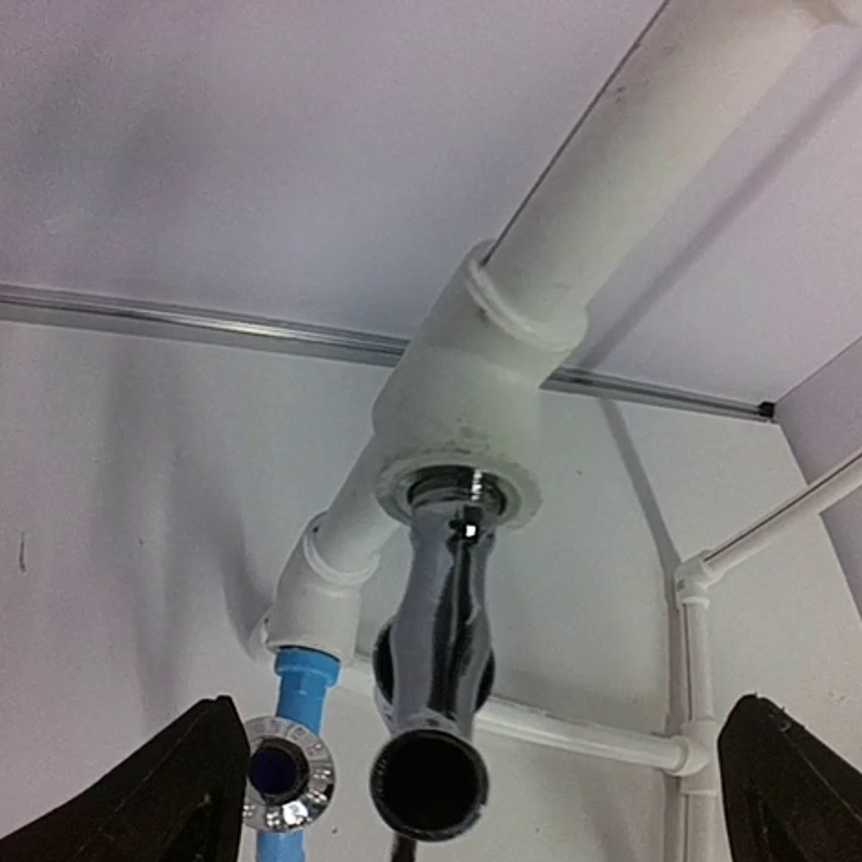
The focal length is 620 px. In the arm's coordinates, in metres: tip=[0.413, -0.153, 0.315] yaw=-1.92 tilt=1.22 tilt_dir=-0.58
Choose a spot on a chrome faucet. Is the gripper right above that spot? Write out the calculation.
Chrome faucet: pixel (443, 634)
Spot straight below the gripper: (469, 742)
Gap right in the picture ≈ -0.004 m
Gap up in the picture ≈ 0.021 m
Picture right, in the arm's axes = (cos(yaw), sin(yaw)) = (cos(-1.92), sin(-1.92)) = (-0.342, -0.940)
Picture up, in the arm's axes = (-sin(yaw), cos(yaw)) = (0.940, -0.342)
Move = gap right × picture right + gap up × picture up = -0.004 × (-0.342, -0.940) + 0.021 × (0.940, -0.342) = (0.021, -0.003) m
New position = tip + move = (0.413, -0.153) + (0.021, -0.003) = (0.434, -0.156) m
Distance to move = √(0.021² + (-0.003)²) = 0.021 m
Lined up (within 0.02 m)? 0.021 ≥ 0.02, so no
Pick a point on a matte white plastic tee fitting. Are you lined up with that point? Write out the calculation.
Matte white plastic tee fitting: pixel (461, 387)
Spot straight below the gripper: (469, 742)
Gap right in the picture ≈ -0.010 m
Gap up in the picture ≈ 0.071 m
Picture right, in the arm's axes = (cos(yaw), sin(yaw)) = (cos(-1.92), sin(-1.92)) = (-0.342, -0.940)
Picture up, in the arm's axes = (-sin(yaw), cos(yaw)) = (0.940, -0.342)
Move = gap right × picture right + gap up × picture up = -0.010 × (-0.342, -0.940) + 0.071 × (0.940, -0.342) = (0.070, -0.015) m
New position = tip + move = (0.413, -0.153) + (0.070, -0.015) = (0.483, -0.168) m
Distance to move = √(0.070² + (-0.015)²) = 0.072 m
Lined up (within 0.02 m)? 0.072 ≥ 0.02, so no
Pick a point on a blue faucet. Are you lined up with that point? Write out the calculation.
Blue faucet: pixel (303, 688)
Spot straight below the gripper: (469, 742)
Gap right in the picture ≈ 0.007 m, ignoring height (the point only appears left of the landing spot because of the viewpoint)
Gap up in the picture ≈ 0.043 m
Picture right, in the arm's axes = (cos(yaw), sin(yaw)) = (cos(-1.92), sin(-1.92)) = (-0.342, -0.940)
Picture up, in the arm's axes = (-sin(yaw), cos(yaw)) = (0.940, -0.342)
Move = gap right × picture right + gap up × picture up = 0.007 × (-0.342, -0.940) + 0.043 × (0.940, -0.342) = (0.038, -0.021) m
New position = tip + move = (0.413, -0.153) + (0.038, -0.021) = (0.451, -0.174) m
Distance to move = √(0.038² + (-0.021)²) = 0.043 m
Lined up (within 0.02 m)? 0.043 ≥ 0.02, so no
